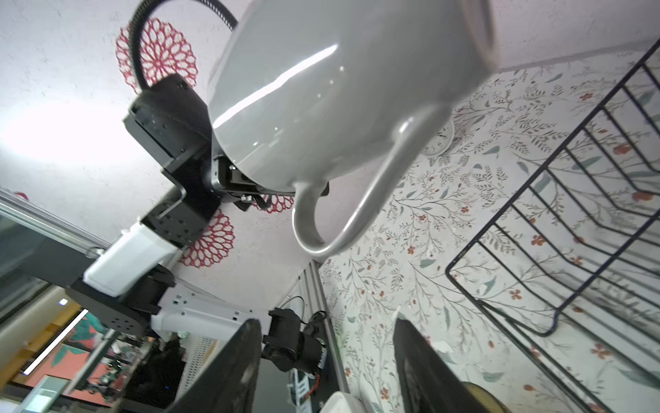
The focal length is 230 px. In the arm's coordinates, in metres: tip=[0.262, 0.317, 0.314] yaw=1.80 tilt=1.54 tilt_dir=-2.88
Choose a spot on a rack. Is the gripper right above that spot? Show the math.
Rack: pixel (590, 280)
Where the gripper would land: below the picture
Gap right in the picture ≈ 0.121 m
Gap up in the picture ≈ 0.121 m
Picture right, in the arm's axes = (cos(yaw), sin(yaw)) = (cos(1.80), sin(1.80)) = (-0.227, 0.974)
Picture up, in the arm's axes = (-sin(yaw), cos(yaw)) = (-0.974, -0.227)
Move = gap right * picture right + gap up * picture up = 0.121 * (-0.227, 0.974) + 0.121 * (-0.974, -0.227) = (-0.145, 0.090) m
Goal = tip + move = (0.262, 0.317) + (-0.145, 0.090) = (0.117, 0.407) m
Distance to move = sqrt((-0.145)^2 + 0.090^2) = 0.171 m
Lined up (within 0.02 m)? 0.171 >= 0.02, so no
